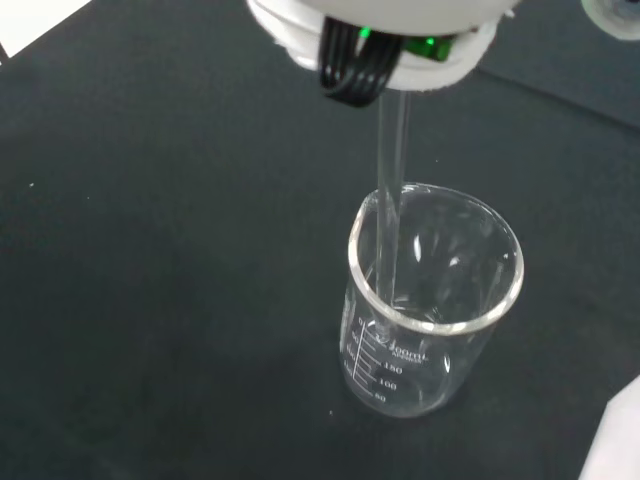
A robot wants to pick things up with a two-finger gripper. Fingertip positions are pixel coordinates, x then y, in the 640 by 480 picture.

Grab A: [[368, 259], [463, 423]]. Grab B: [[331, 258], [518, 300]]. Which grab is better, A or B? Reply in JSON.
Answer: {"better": "B", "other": "finger_hits_object"}

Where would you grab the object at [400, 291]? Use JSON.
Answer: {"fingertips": [[323, 254], [526, 327]]}

